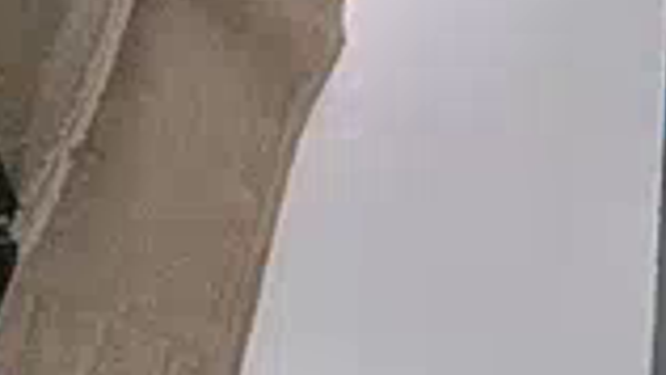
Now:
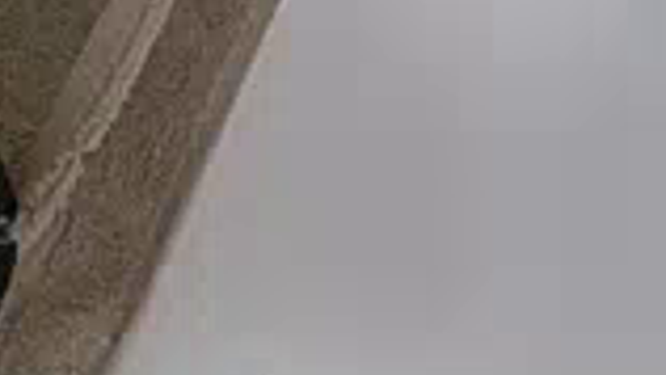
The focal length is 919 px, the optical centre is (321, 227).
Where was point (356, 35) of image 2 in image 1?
[351, 192]
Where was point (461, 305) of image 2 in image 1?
out of view
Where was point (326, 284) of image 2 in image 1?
out of view
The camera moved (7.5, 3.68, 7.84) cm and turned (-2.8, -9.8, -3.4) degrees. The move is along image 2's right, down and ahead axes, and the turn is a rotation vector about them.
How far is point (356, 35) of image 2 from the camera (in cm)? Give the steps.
Match in image 1: (351, 192)
Lens distortion: small
With the camera's turn undone = (351, 192) rotated by (2.8, 9.8, 3.4) degrees = (515, 152)
Parallax in x = 515 − 356 = 159 px
Pixels from centre = 515 − 321 = 194 px
Depth = (focal length × move right − pixels from centre × move ahead) / parallax = (919 × 7.5 − 194 × 7.84) / 159 = (6892.5 − 1520.96) / 159 = 5371.54 / 159 = 33.8 cm
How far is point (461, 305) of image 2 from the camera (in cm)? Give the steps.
Match in image 1: out of view, so can't triangulate
Depth ≈ 35.8 cm
